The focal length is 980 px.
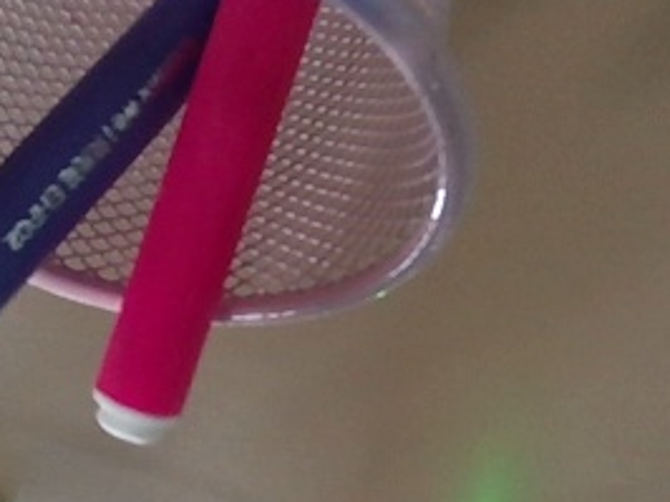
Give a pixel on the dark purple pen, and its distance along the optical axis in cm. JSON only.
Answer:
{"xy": [41, 180], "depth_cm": 13.0}

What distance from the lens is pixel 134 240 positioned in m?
0.168

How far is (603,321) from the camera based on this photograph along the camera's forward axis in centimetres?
33.8

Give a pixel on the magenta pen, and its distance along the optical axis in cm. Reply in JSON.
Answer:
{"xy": [207, 162], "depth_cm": 14.4}

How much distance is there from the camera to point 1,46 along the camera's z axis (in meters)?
0.156

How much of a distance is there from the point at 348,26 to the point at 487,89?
10.7 cm

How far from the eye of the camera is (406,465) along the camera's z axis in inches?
18.67

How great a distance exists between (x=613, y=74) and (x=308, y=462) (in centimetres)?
29.7

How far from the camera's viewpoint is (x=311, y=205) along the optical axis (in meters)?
0.160

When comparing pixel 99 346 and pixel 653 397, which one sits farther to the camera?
pixel 99 346

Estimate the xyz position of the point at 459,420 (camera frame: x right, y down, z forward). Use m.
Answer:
(0.054, 0.073, 0.422)

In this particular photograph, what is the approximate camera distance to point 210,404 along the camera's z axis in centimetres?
44.4

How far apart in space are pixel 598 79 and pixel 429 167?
4.95 inches

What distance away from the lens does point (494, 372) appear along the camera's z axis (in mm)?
381

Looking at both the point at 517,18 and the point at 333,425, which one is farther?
the point at 333,425

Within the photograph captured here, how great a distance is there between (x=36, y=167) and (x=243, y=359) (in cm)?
27.4

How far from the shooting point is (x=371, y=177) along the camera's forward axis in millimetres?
150

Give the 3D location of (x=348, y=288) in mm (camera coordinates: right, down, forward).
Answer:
(2, 6, 156)

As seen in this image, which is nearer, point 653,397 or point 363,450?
point 653,397
